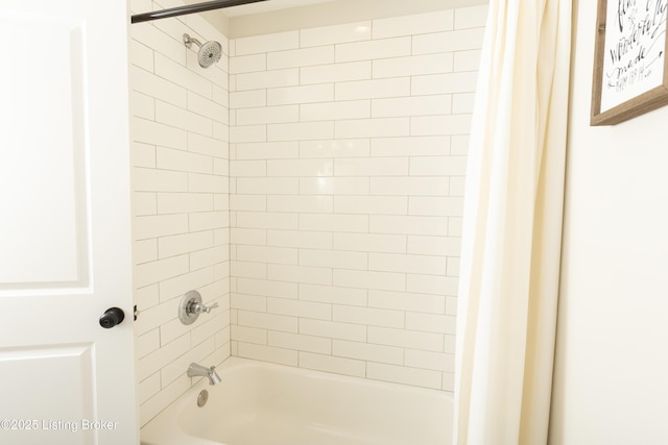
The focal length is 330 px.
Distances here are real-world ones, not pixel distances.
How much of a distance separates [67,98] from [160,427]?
1.36 metres

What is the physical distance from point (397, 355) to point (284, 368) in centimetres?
69

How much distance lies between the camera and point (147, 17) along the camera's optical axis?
3.84 feet

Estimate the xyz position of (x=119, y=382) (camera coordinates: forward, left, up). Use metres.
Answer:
(1.14, 0.73, -0.55)

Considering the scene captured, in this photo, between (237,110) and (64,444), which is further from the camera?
(237,110)

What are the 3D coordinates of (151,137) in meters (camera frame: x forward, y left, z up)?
(1.47, 0.80, 0.38)

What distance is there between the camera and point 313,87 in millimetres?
1874

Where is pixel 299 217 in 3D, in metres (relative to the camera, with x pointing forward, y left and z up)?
(1.95, 0.20, 0.03)

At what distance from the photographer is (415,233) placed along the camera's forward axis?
178cm

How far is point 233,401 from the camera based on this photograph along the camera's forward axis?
1.96 meters

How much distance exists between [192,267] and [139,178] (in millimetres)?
549

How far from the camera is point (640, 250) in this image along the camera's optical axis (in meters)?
0.57

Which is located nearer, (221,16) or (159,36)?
(159,36)

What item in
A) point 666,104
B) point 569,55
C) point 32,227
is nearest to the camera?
point 666,104

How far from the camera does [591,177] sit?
76 cm

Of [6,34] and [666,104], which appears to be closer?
[666,104]

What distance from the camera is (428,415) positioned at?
1769 millimetres

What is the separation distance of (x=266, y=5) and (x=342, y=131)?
84 centimetres

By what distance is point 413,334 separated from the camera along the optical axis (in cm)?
182

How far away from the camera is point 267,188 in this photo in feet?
6.54

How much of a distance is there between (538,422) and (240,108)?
2.00 metres

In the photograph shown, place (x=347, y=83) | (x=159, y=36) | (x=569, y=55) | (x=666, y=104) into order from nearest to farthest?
(x=666, y=104) < (x=569, y=55) < (x=159, y=36) < (x=347, y=83)

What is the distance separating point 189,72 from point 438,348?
6.36ft
